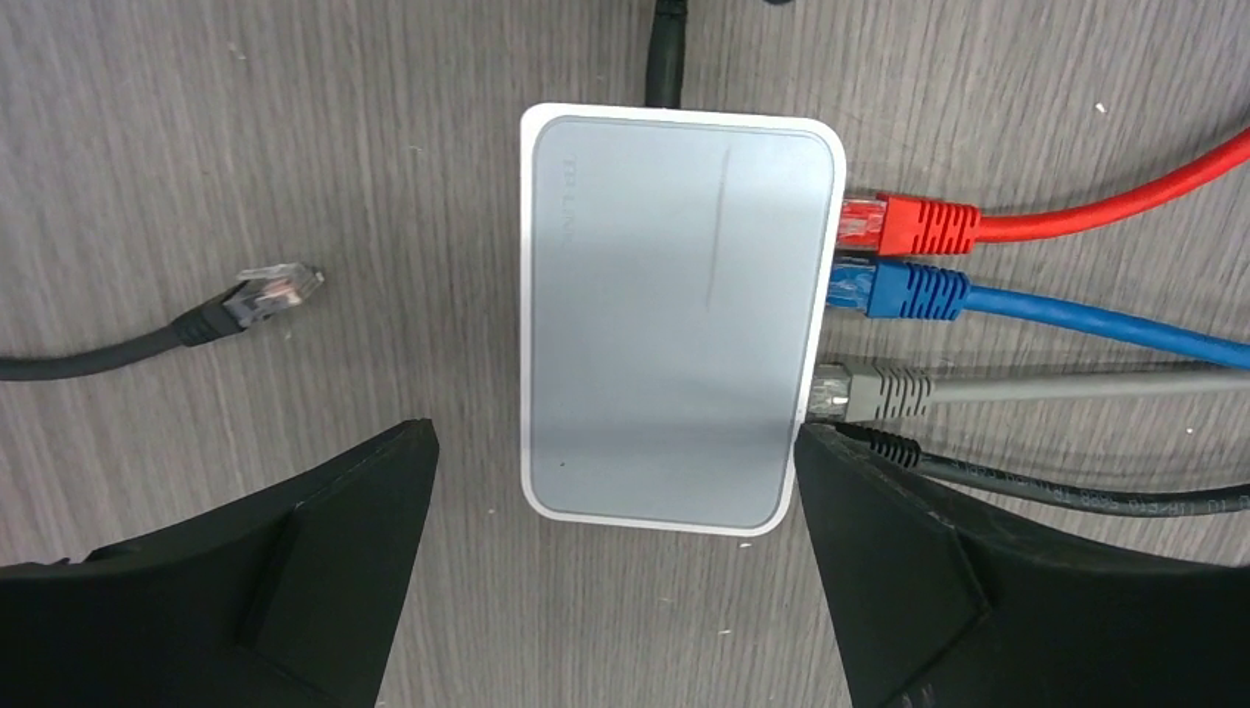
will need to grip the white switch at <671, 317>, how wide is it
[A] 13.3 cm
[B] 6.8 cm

[B] 6.8 cm

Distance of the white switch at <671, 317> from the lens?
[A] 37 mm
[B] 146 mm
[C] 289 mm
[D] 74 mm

[B] 146 mm

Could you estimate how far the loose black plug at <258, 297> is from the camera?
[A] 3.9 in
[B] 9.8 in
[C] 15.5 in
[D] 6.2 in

[D] 6.2 in

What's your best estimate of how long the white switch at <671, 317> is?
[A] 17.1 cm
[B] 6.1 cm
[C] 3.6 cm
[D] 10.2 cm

[D] 10.2 cm

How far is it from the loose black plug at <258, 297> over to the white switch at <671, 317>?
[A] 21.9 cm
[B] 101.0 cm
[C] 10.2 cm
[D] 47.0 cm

[C] 10.2 cm

